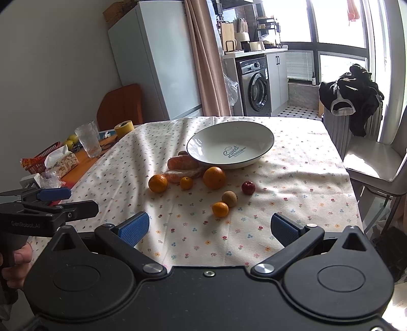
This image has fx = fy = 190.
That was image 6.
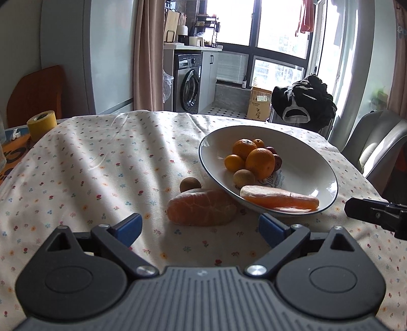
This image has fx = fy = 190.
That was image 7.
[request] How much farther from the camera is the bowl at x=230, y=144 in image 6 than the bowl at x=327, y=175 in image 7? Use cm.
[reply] 24.5 cm
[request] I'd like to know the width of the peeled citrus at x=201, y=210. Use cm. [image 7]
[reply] 3.9 cm
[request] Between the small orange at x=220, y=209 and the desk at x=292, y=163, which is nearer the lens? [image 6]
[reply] the small orange
